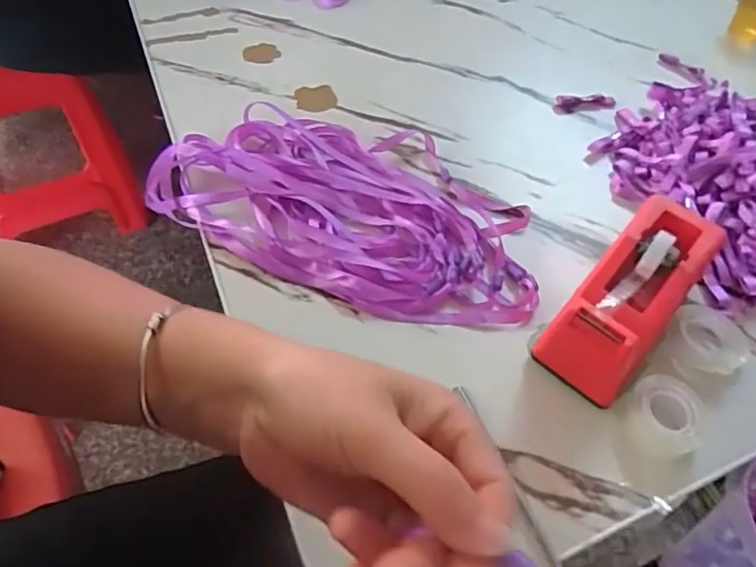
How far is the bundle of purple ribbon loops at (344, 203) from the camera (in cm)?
49.5
